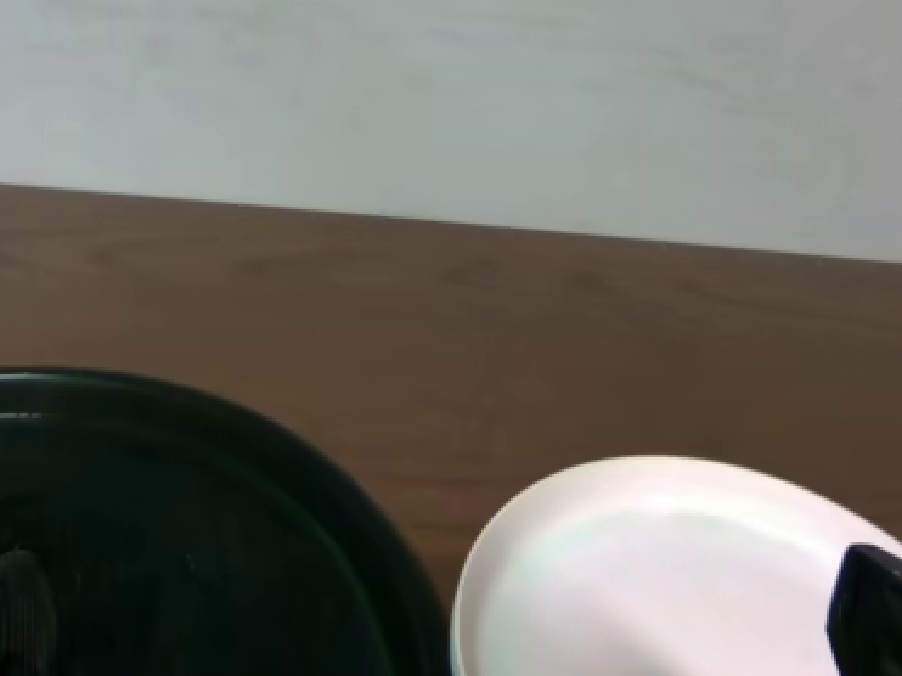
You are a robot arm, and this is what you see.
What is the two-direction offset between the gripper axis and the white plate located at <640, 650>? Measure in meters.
Right 0.078m, down 0.155m
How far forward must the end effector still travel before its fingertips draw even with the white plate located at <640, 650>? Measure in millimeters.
About 141mm
